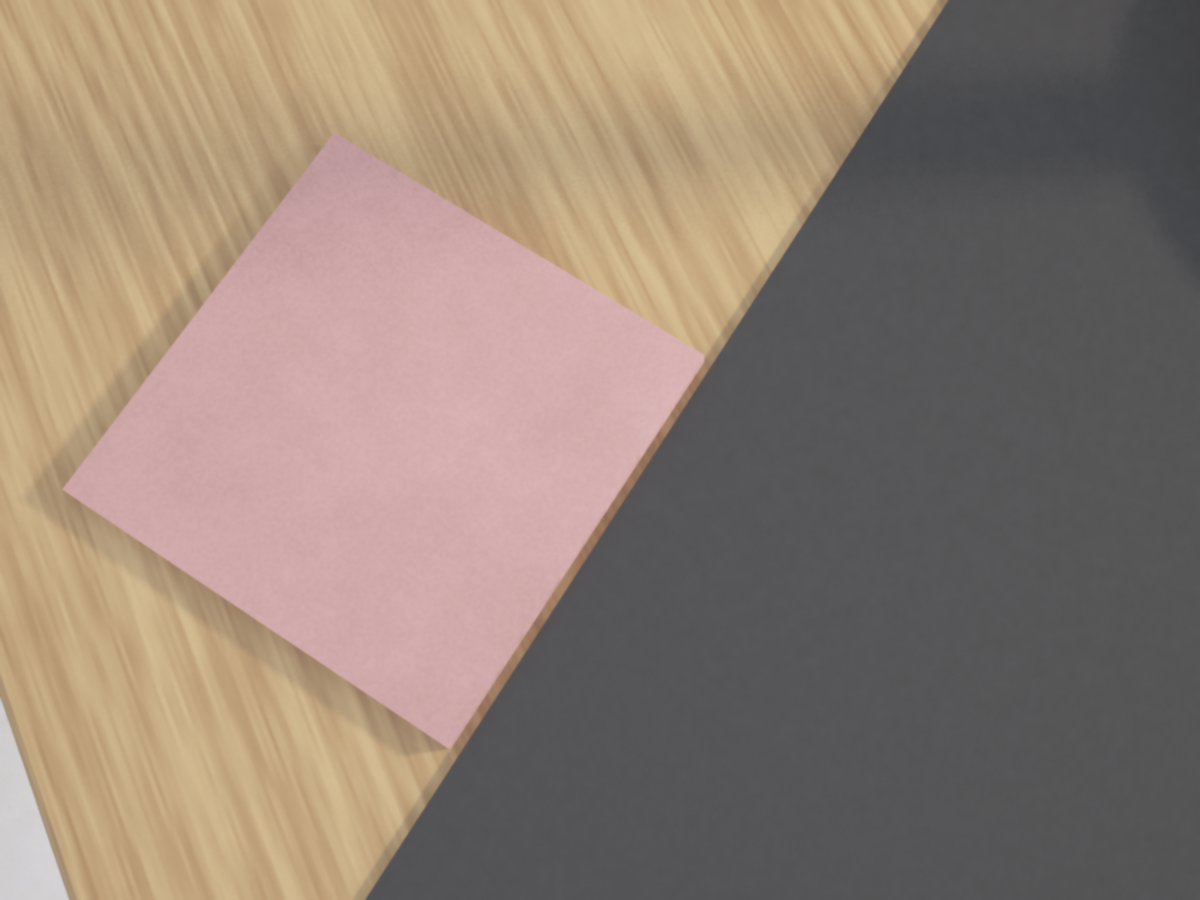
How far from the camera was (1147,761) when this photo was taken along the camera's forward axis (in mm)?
220

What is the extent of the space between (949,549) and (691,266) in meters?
0.068

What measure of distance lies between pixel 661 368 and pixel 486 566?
1.81 inches

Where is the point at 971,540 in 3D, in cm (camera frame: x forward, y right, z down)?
(22.9, 6.4, 1.5)

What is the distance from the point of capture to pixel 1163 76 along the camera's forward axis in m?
0.251

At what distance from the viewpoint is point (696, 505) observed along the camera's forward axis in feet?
0.757

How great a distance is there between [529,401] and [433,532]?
2.8cm

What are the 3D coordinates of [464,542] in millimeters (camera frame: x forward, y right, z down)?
(226, -23, 16)

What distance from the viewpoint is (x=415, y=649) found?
22.2cm

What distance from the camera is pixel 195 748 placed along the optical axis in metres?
0.222

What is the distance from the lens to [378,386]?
23.3 centimetres

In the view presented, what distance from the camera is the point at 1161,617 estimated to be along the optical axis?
22.6 centimetres

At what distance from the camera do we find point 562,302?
23.7cm

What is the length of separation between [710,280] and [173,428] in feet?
0.323

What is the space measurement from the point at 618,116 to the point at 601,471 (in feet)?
0.229

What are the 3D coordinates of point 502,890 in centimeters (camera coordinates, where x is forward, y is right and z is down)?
(21.5, -1.6, 7.1)

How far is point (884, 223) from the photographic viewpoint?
24.4 centimetres

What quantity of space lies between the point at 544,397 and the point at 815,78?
8.2cm
